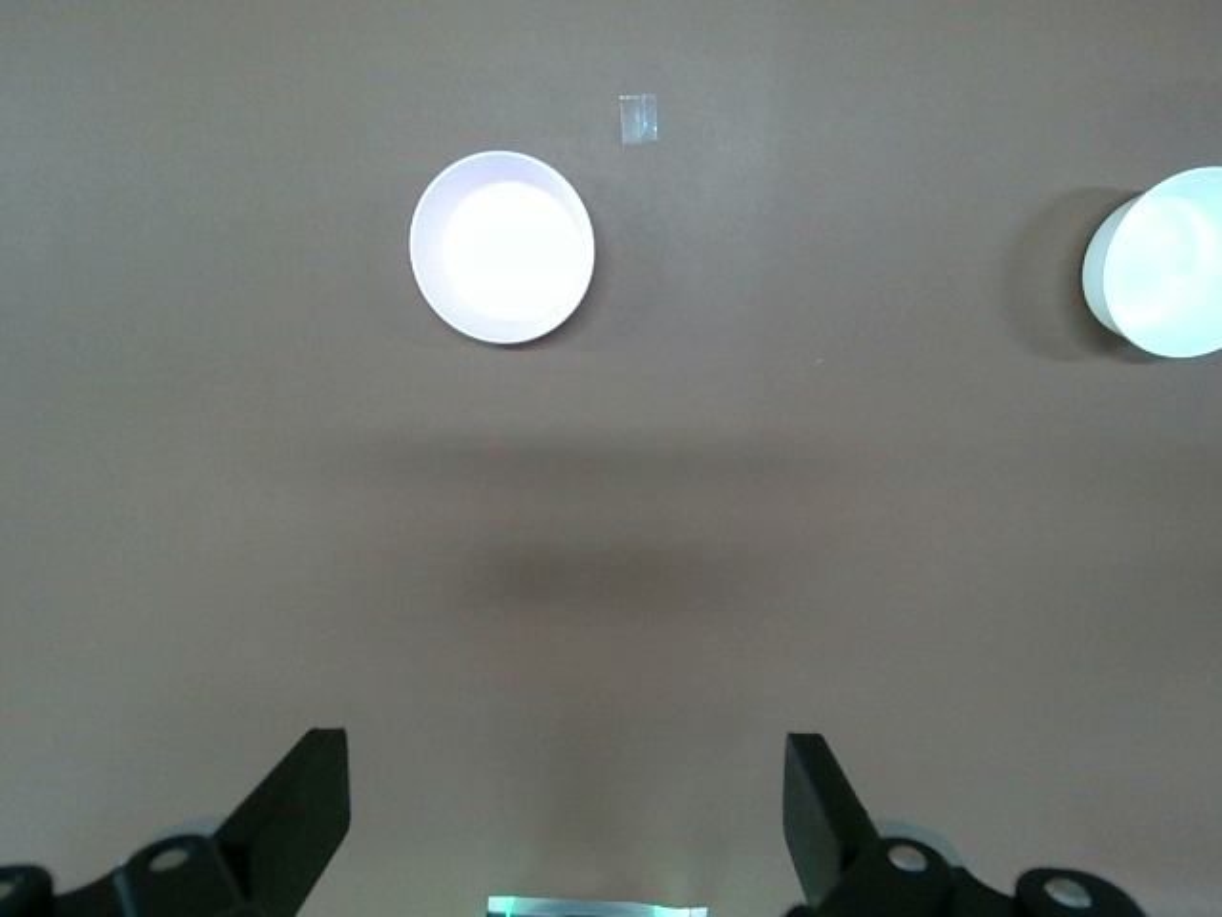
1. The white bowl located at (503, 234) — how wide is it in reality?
12.3 centimetres
